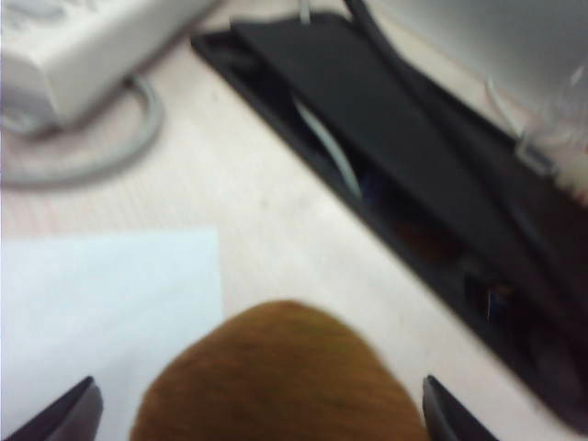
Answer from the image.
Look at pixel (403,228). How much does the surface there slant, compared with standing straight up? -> 70 deg.
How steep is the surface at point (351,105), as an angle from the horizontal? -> 1 deg.
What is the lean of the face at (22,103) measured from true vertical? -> 1 deg.
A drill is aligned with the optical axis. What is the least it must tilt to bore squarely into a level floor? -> 40 deg.
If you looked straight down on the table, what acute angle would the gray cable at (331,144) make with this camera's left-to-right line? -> 62 deg.
